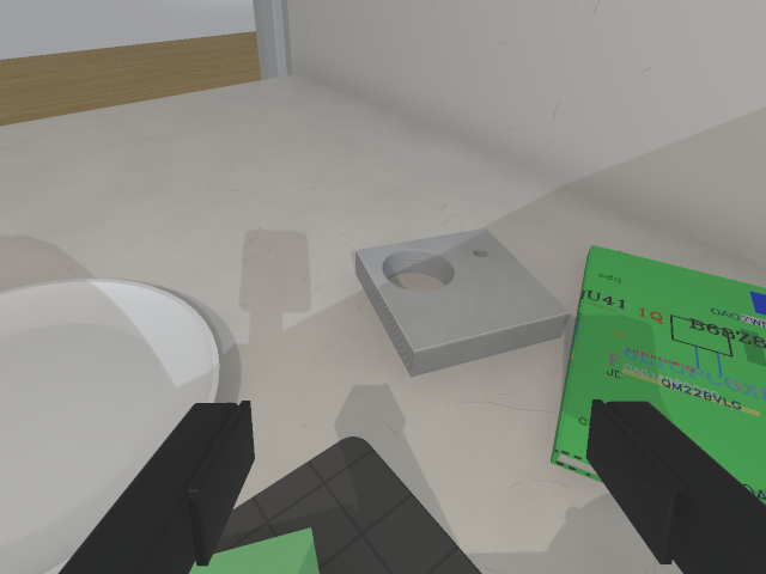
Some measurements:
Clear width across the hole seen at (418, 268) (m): 0.043
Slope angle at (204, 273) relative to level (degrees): 0
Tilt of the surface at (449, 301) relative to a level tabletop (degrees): 0
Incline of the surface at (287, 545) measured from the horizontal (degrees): 0
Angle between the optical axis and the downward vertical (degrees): 51
